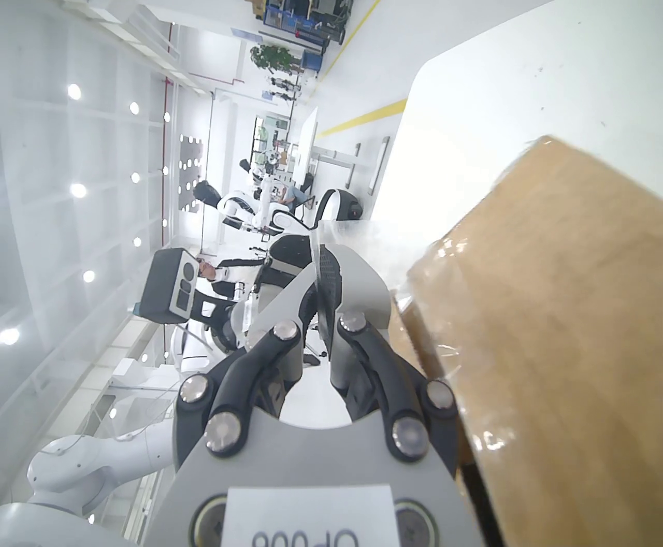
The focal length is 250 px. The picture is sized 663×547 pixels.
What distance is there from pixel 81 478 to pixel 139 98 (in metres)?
6.893

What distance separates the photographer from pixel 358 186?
2.410 m

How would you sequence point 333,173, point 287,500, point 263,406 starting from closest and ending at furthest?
point 287,500 → point 263,406 → point 333,173

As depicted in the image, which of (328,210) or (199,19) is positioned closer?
(328,210)

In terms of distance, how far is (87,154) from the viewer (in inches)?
157.05

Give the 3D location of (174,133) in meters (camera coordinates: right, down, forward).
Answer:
(-3.876, -3.460, 6.296)

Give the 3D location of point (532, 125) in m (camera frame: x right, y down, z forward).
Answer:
(0.252, -0.169, 0.276)

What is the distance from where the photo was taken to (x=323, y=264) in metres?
0.118

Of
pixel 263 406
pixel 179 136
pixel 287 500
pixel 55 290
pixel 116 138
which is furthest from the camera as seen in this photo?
pixel 179 136

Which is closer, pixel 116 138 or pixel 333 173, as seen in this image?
pixel 333 173

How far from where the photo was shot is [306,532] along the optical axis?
42 millimetres

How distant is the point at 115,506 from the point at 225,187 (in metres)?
7.059

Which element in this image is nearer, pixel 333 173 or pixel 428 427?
pixel 428 427

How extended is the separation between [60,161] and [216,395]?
5512 mm

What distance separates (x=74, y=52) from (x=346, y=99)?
13.590 feet

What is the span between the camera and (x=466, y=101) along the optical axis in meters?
0.389

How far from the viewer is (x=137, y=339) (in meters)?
5.464

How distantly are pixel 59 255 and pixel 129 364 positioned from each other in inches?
96.33

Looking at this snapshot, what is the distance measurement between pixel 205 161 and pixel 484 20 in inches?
279.02

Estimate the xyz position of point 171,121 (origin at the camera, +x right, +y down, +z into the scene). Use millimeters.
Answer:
(-3906, -3738, 6208)

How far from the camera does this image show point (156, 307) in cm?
20.4

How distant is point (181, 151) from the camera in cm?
650.1

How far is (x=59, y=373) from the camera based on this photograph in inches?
159.40
